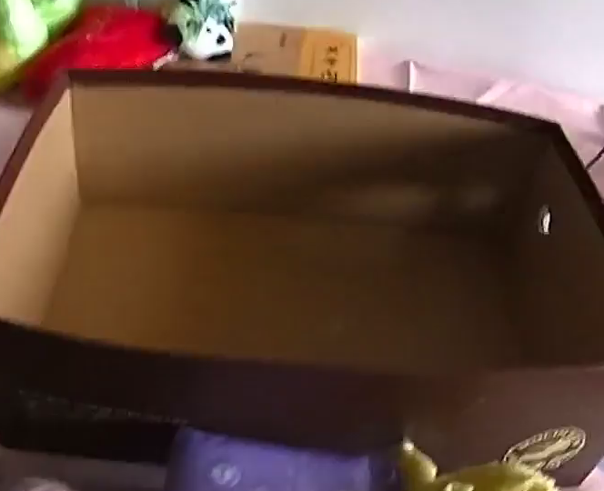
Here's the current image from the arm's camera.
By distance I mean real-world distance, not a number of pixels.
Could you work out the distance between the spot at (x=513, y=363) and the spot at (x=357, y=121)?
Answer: 178 mm
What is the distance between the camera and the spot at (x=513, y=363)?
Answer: 408 mm
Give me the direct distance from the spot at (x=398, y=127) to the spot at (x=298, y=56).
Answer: 258 mm
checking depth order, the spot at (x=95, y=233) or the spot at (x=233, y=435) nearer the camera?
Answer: the spot at (x=233, y=435)
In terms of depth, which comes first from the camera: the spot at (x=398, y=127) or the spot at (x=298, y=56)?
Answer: the spot at (x=398, y=127)
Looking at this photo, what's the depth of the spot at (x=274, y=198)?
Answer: 466 mm
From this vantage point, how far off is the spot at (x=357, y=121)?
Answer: 427 mm
